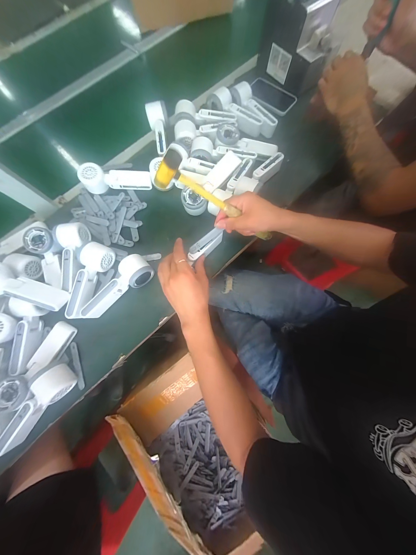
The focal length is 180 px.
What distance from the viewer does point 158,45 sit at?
665mm

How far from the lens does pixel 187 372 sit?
56.9 cm

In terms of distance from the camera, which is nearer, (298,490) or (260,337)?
(298,490)

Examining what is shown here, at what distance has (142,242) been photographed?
17.19 inches

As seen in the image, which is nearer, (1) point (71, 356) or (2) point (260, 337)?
(1) point (71, 356)

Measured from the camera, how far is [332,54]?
48.1 centimetres

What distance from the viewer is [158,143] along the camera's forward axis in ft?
1.522

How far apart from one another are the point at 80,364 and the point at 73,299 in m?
0.139

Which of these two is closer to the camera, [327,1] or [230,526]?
[327,1]

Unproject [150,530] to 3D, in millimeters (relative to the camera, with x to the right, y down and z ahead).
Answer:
(-259, 1146, 814)

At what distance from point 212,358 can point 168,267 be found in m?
0.181

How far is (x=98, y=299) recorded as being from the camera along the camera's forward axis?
1.208 feet

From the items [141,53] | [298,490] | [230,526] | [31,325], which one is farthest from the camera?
[141,53]

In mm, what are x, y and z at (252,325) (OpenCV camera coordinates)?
(126, 136, 510)

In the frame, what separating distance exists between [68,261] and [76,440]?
829 millimetres

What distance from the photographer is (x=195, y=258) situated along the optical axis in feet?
1.259

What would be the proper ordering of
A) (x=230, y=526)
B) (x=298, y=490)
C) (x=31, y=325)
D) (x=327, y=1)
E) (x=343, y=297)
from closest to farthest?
1. (x=298, y=490)
2. (x=31, y=325)
3. (x=327, y=1)
4. (x=230, y=526)
5. (x=343, y=297)

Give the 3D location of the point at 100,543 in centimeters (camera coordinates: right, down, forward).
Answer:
(-27.9, 69.0, 46.5)

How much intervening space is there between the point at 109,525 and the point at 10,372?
54.3 cm

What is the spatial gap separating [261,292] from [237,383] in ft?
0.833

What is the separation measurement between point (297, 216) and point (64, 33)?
1199mm

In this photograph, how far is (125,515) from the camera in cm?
54.9

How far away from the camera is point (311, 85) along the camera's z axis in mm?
510
